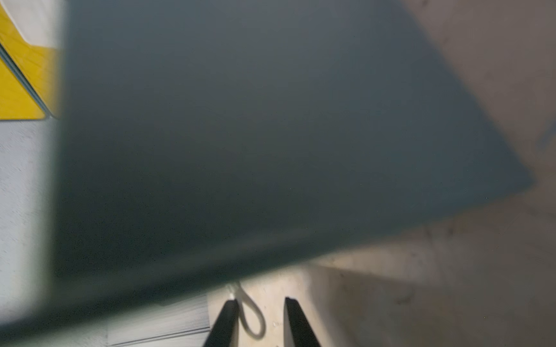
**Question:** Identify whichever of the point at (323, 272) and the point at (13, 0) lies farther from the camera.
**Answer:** point at (13, 0)

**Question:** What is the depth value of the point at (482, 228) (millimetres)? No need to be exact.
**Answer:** 43

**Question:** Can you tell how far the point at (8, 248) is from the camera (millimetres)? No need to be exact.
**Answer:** 419

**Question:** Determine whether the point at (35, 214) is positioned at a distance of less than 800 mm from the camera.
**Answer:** yep

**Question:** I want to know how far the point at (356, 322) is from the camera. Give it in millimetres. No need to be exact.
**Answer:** 73

